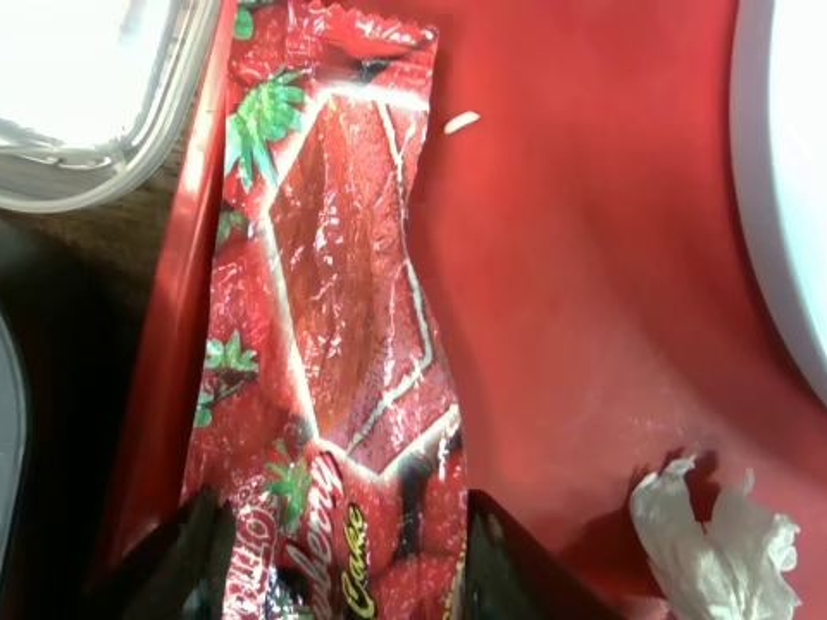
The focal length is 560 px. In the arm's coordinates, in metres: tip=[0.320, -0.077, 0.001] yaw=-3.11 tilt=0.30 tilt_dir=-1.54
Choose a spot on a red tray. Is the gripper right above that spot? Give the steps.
Red tray: pixel (615, 352)
Going straight down, the gripper lands at: (339, 508)
Gap right in the picture ≈ 0.050 m
Gap up in the picture ≈ 0.025 m
Picture right, in the arm's axes = (cos(yaw), sin(yaw)) = (cos(-3.11), sin(-3.11)) = (-1.000, -0.032)
Picture up, in the arm's axes = (-sin(yaw), cos(yaw)) = (0.032, -1.000)
Move = gap right × picture right + gap up × picture up = 0.050 × (-1.000, -0.032) + 0.025 × (0.032, -1.000) = (-0.049, -0.027) m
New position = tip + move = (0.320, -0.077) + (-0.049, -0.027) = (0.271, -0.104) m
Length of the move = √((-0.049)² + (-0.027)²) = 0.056 m
Lined up (within 0.02 m)? 0.056 ≥ 0.02, so no
